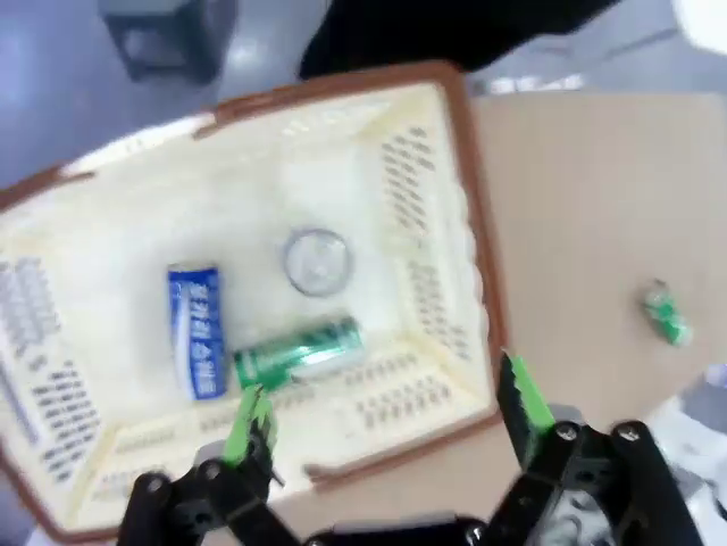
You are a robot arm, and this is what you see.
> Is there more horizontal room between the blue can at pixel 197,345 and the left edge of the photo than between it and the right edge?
No.
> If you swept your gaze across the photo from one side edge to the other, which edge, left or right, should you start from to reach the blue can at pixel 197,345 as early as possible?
Left.
